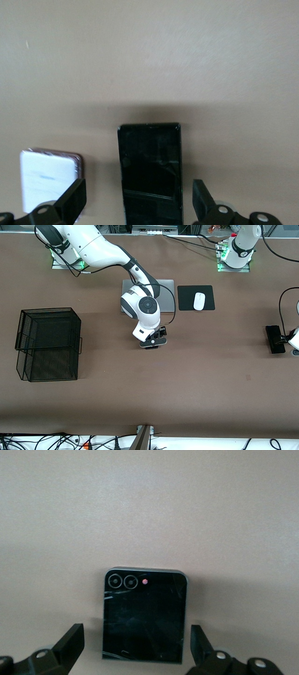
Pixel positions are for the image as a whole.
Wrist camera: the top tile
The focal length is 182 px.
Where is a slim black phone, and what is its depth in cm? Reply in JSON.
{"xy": [149, 171], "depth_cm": 19.3}
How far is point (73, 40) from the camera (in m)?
0.201
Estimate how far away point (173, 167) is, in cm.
18.8
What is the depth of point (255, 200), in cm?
20.5
